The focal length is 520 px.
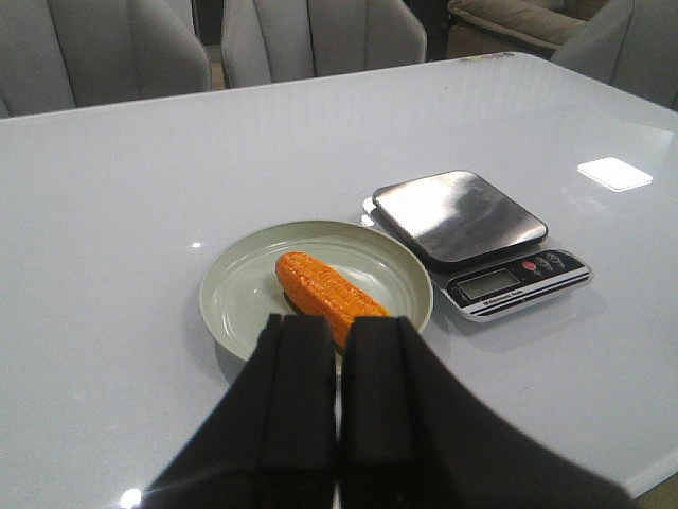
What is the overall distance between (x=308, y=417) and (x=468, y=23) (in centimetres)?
198.5

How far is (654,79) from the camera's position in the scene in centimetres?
105.0

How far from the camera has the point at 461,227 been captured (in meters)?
0.507

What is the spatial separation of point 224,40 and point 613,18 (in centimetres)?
78.5

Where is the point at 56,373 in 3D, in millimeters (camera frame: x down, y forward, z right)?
(109, 399, -216)

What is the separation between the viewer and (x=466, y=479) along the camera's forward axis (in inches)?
2.54

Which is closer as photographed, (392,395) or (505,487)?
(505,487)

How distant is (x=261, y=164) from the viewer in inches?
26.83

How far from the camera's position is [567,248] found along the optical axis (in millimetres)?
549

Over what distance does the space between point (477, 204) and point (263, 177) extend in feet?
0.879

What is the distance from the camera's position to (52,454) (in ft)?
1.133

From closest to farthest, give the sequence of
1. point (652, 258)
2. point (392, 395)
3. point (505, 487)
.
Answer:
point (505, 487) → point (392, 395) → point (652, 258)

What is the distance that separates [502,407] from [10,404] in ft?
1.170

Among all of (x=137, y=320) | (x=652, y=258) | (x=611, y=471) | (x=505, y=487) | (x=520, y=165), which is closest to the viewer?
(x=505, y=487)

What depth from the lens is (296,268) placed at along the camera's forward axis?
1.442 feet

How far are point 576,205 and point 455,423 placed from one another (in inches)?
23.98

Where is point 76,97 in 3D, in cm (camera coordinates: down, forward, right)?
(-26.9, 105.5, -53.0)

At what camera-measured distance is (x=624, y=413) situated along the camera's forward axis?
0.384m

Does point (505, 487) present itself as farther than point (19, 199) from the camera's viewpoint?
No

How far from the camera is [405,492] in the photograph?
79 mm

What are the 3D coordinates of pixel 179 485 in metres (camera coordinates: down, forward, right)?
(0.032, 0.066, -0.020)

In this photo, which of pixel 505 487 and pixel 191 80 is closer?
pixel 505 487

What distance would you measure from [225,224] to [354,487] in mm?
508
